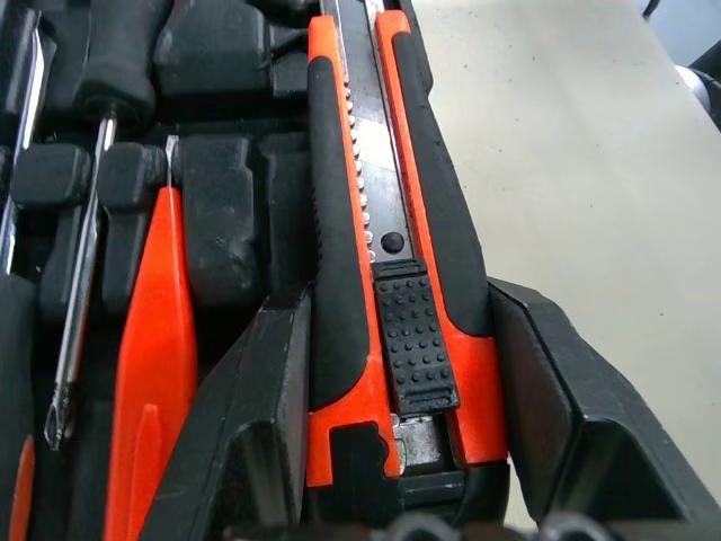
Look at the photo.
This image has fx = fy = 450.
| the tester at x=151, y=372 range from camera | 92 mm |
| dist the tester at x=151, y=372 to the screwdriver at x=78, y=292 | 30 mm |
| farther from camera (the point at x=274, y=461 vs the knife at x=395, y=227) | The knife at x=395, y=227 |
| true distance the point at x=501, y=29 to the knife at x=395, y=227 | 120 mm |
